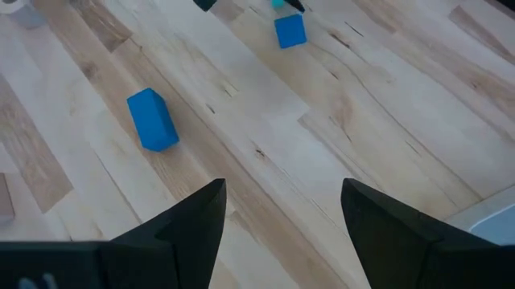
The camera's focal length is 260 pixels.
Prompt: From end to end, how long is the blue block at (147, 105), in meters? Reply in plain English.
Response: Tip to tip, the blue block at (147, 105) measures about 0.067 meters.

